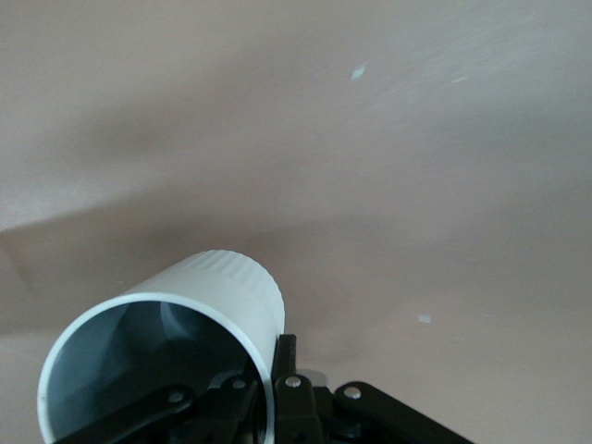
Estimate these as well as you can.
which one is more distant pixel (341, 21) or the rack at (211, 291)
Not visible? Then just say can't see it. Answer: can't see it
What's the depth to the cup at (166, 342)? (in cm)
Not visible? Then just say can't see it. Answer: Looks like 20.5 centimetres.
